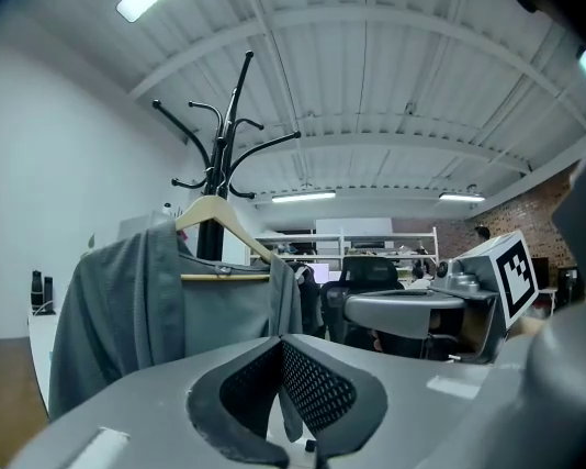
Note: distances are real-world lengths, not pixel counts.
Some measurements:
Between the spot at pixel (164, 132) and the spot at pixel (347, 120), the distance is 7.0 feet.
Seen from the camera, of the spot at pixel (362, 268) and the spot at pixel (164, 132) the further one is the spot at pixel (164, 132).
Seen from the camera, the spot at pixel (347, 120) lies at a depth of 5.8 feet.
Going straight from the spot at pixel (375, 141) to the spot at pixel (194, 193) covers 7.7 feet.
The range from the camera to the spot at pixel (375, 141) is 6.3 feet.
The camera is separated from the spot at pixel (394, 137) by 6.2 feet.
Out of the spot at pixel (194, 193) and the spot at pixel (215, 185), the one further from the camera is the spot at pixel (194, 193).
